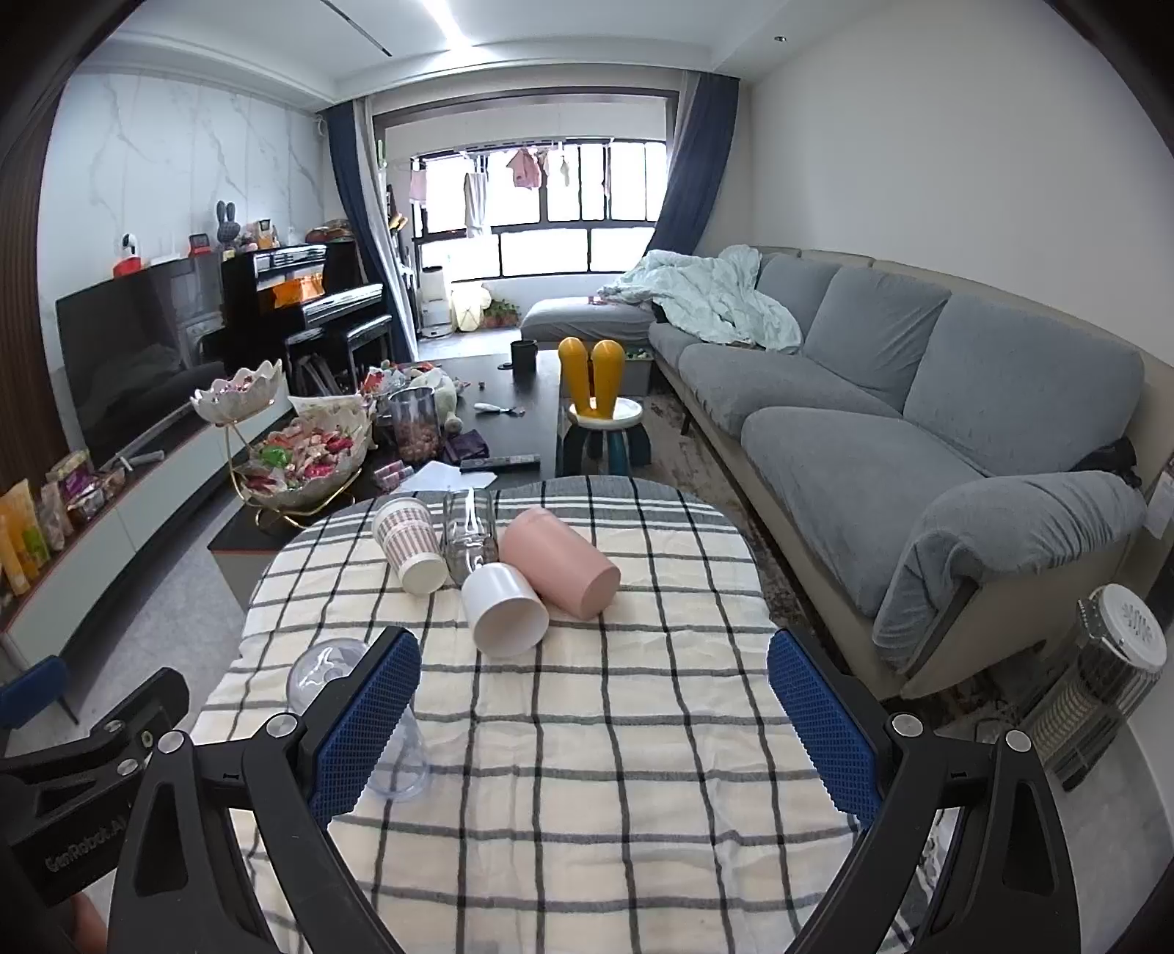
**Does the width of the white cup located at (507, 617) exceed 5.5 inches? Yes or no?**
No

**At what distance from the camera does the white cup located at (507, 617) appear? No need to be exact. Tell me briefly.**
About 14 inches from the camera.

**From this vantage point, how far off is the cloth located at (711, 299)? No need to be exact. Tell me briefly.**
Around 81 inches.

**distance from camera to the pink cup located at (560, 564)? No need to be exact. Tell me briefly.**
Depth: 16 inches.

